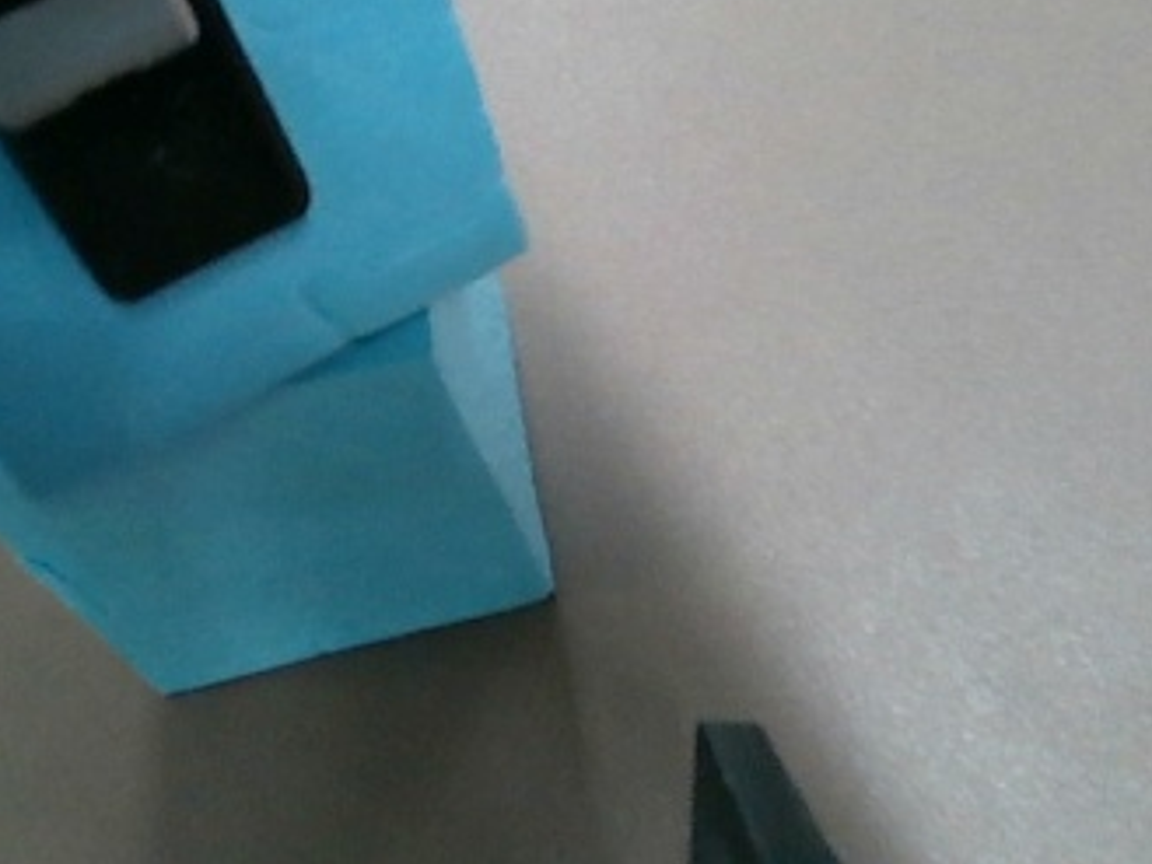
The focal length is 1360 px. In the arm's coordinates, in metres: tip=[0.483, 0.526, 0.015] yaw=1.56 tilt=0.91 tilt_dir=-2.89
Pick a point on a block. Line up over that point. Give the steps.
Block: pixel (362, 512)
Where the gripper would land: (380, 825)
Error right in the picture ≈ 0.011 m
Error up in the picture ≈ 0.026 m
Picture right, in the arm's axes = (cos(yaw), sin(yaw)) = (cos(1.56), sin(1.56)) = (0.011, 1.000)
Picture up, in the arm's axes = (-sin(yaw), cos(yaw)) = (-1.000, 0.011)
Move = error right · picture right + error up · picture up = 0.011 · (0.011, 1.000) + 0.026 · (-1.000, 0.011) = (-0.026, 0.011) m
Target = tip + move = (0.483, 0.526) + (-0.026, 0.011) = (0.457, 0.537) m
Distance to move = √((-0.026)² + 0.011²) = 0.028 m
Lined up before moving (within 0.02 m)? 0.028 ≥ 0.02, so no
